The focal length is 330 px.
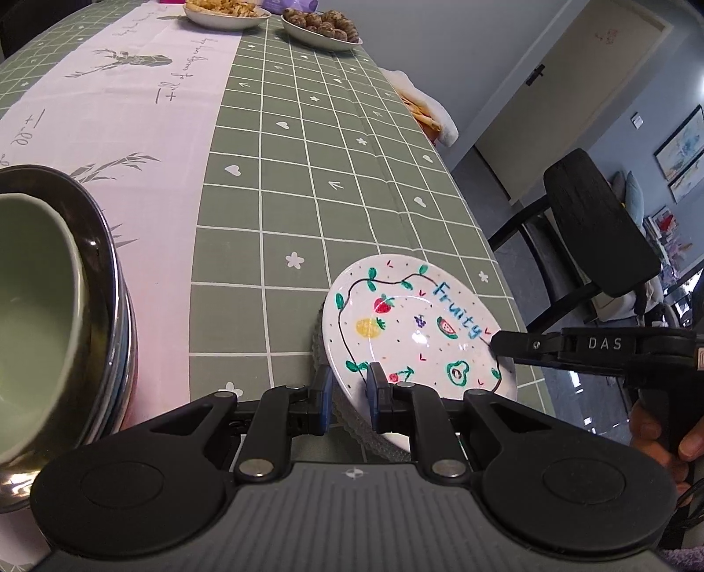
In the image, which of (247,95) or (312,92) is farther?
(312,92)

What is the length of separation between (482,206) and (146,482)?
7.440ft

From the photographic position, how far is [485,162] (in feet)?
8.318

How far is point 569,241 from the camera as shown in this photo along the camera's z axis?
2.304 feet

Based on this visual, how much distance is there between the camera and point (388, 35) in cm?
91.0

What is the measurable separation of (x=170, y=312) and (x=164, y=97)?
26.8 cm

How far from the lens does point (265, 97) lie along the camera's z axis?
1.124 ft

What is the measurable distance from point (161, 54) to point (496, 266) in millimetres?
545

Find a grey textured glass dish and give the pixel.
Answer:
[347,414]

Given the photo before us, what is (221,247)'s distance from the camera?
0.698 ft

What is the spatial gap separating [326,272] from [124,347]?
16.5 centimetres

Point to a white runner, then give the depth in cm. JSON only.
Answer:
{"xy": [131, 131], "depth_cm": 22.9}

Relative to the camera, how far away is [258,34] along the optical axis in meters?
0.476

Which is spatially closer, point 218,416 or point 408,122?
point 218,416

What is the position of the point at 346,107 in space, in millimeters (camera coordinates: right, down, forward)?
(-9, -262, 408)

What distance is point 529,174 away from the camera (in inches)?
84.53

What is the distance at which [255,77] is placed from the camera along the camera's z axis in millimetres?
365

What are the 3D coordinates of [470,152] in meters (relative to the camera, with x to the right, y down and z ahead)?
(1.002, -1.214, 2.495)

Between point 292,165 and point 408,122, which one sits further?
point 408,122
